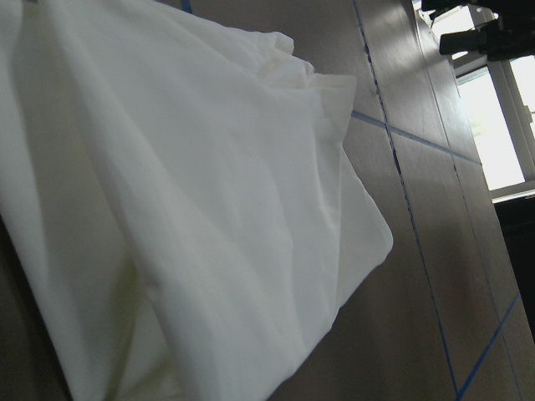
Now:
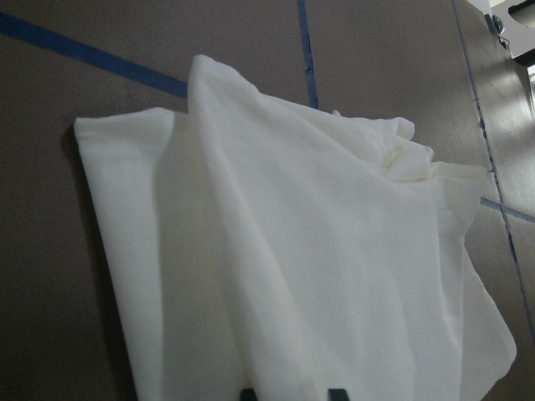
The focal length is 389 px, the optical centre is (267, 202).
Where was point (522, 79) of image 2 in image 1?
[408, 11]
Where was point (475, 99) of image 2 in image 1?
[359, 25]
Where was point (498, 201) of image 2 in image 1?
[383, 120]
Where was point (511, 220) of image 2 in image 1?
[395, 137]
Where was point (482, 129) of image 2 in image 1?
[367, 54]
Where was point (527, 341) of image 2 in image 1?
[411, 239]
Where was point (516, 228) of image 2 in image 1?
[400, 145]
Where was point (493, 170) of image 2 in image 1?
[378, 92]
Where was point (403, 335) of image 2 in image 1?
[288, 228]
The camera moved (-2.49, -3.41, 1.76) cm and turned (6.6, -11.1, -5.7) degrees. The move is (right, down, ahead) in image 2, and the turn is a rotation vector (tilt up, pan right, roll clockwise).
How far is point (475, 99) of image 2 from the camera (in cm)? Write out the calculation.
In image 1: (359, 25)
Lens distortion: small
Without the rotation = (359, 25) rotated by (-6.6, 11.1, 5.7) degrees = (453, 80)
Parallax in x = 453 - 475 = -22 px
Pixels from centre = 453 - 267 = 186 px
Depth = (focal length · move right - pixels from centre · move ahead) / parallax = (389 · (-2.49) - 186 · 1.76) / (-22) = (-968.61 - 327.36) / (-22) = -1295.97 / (-22) = 58.9 cm
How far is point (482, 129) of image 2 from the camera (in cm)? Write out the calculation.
In image 1: (367, 54)
Lens distortion: small
Without the rotation = (367, 54) rotated by (-6.6, 11.1, 5.7) degrees = (460, 109)
Parallax in x = 460 - 482 = -22 px
Pixels from centre = 460 - 267 = 193 px
Depth = (focal length · move right - pixels from centre · move ahead) / parallax = (389 · (-2.49) - 193 · 1.76) / (-22) = (-968.61 - 339.68) / (-22) = -1308.29 / (-22) = 59.5 cm
